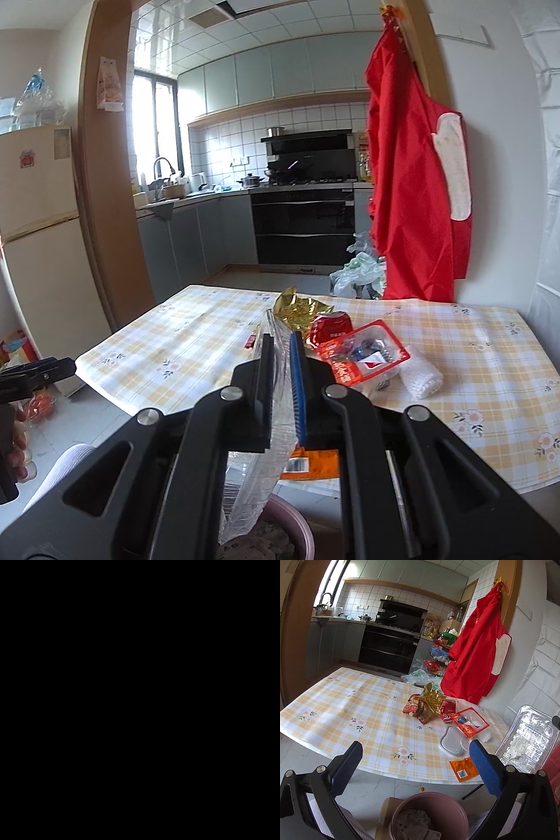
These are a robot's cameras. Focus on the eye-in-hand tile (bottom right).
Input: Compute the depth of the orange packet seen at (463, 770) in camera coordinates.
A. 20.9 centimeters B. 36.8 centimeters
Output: B.
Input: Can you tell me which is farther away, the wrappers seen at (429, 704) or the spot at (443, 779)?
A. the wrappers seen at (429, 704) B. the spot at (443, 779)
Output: A.
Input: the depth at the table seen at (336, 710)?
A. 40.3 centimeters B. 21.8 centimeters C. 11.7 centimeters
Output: A.
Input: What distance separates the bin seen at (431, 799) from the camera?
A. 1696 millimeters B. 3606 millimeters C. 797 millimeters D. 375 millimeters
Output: D.
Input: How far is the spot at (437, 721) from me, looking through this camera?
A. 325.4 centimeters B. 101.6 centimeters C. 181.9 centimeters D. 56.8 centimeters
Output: D.
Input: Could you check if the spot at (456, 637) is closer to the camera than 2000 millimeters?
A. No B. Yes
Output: B.
